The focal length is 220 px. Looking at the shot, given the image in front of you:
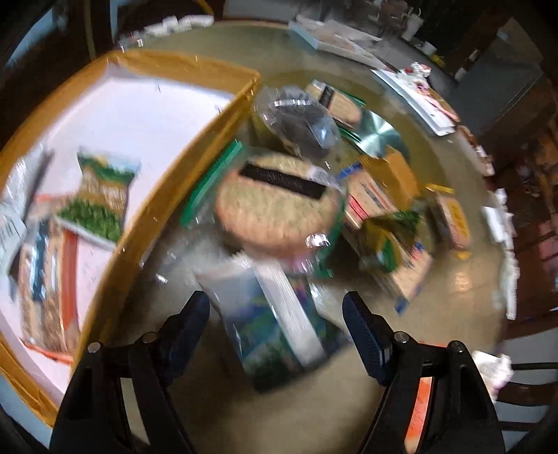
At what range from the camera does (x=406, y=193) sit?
0.17 meters

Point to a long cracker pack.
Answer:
[42, 279]

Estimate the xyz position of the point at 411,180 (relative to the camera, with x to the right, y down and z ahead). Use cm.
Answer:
(14.0, -5.8, 18.6)

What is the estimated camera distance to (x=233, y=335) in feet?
0.34

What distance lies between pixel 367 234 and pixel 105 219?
0.528 ft

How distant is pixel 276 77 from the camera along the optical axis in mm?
250

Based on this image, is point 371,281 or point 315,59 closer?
point 371,281

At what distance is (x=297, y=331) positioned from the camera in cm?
10.6

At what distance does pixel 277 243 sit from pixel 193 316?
57 mm

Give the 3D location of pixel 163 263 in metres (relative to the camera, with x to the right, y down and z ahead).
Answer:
(-0.090, 0.021, 0.153)

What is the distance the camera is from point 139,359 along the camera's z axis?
56 mm

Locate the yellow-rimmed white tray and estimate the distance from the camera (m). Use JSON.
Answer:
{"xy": [195, 153], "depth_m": 0.121}

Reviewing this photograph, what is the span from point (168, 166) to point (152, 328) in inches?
4.92

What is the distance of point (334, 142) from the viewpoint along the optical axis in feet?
0.49

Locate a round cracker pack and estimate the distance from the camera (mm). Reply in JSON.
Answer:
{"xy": [275, 206], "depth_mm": 126}

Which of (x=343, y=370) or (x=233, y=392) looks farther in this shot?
(x=343, y=370)

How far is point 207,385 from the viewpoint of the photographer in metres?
0.13

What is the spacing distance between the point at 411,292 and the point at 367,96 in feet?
1.11

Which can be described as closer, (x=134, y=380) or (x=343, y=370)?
(x=134, y=380)

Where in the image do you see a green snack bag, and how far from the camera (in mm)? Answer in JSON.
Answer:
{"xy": [101, 195], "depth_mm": 99}

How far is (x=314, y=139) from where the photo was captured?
15.2cm
